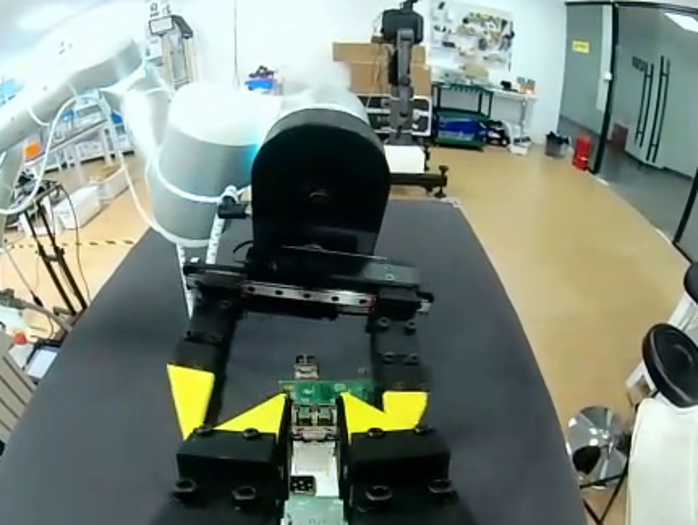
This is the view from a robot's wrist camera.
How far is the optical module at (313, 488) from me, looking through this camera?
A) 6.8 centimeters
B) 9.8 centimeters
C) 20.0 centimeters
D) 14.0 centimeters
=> D
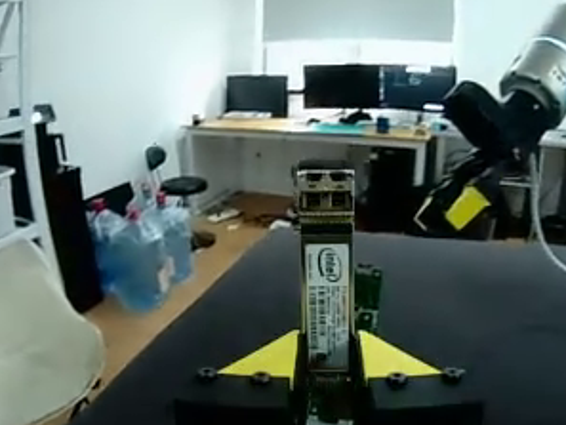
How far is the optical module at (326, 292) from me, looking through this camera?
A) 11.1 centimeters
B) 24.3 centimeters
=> A
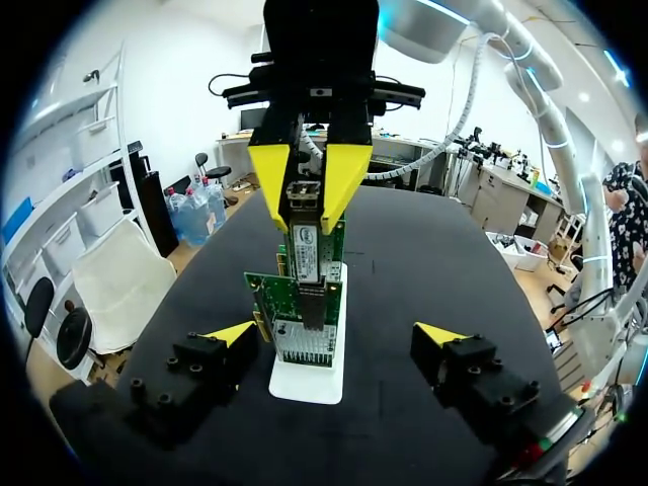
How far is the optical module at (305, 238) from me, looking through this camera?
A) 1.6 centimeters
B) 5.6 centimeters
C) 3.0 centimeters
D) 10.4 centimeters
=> D
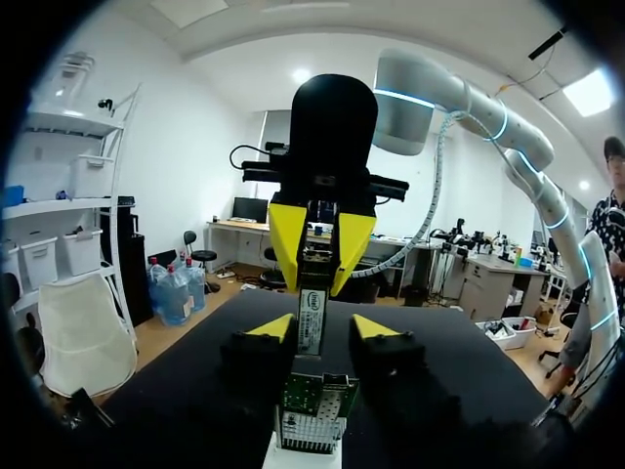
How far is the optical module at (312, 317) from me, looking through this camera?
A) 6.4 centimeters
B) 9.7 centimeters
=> B
